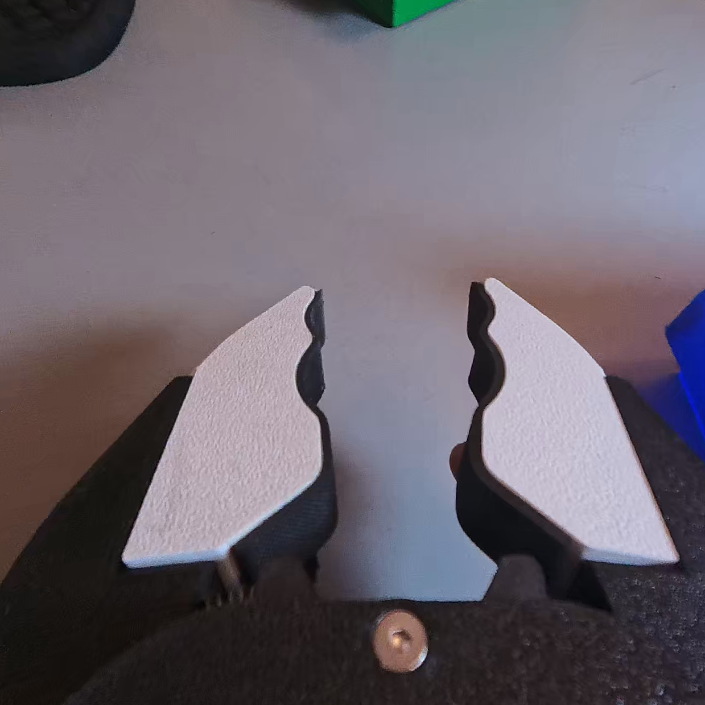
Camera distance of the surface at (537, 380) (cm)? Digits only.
8.8
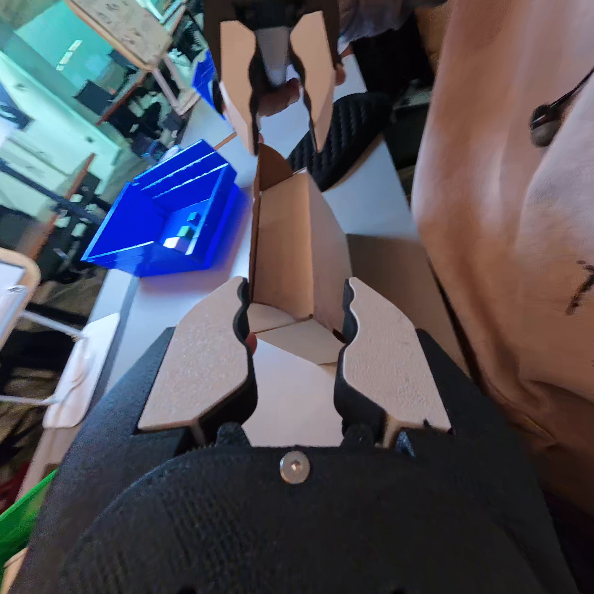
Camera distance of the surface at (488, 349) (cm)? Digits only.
18.8
